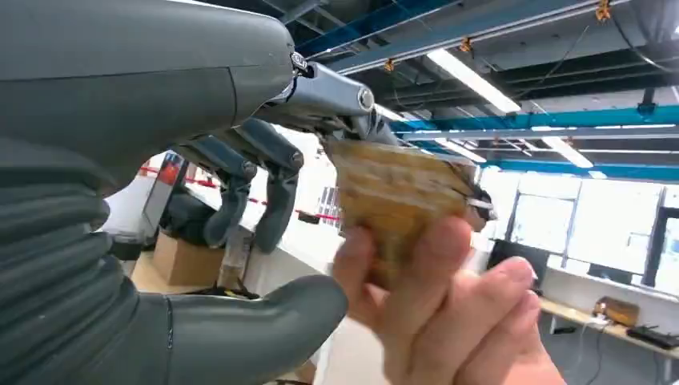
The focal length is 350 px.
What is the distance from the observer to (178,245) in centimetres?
91.1

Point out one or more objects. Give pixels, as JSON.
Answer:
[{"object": "brown card", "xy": [395, 192]}]

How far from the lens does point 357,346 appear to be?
0.348 m
